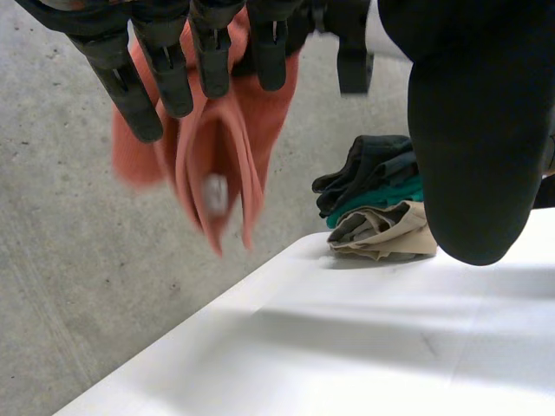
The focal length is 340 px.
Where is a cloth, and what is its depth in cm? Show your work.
Pixel: (368, 231)
Edge pixels: (379, 209), (383, 257)
Size in pixels = √((383 - 379)² + (257 - 209)²) = 48 px
Real size ≈ 9.0 cm
Depth = focal length × real size / size in pixels = 340 × 9.0 / 48 = 63.8 cm
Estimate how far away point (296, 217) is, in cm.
101.6
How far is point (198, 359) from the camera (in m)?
0.55
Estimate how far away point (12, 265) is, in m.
0.53
